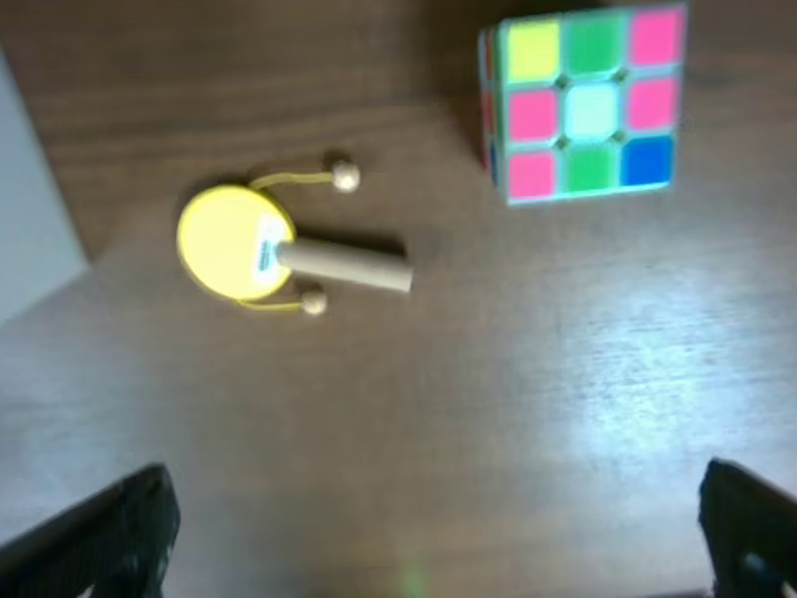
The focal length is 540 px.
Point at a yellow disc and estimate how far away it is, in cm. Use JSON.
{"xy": [236, 225], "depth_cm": 23.3}
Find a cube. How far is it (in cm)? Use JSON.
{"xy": [580, 68], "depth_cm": 16.8}
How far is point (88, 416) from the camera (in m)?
0.28
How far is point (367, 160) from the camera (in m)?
0.23
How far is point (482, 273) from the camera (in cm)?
25.5
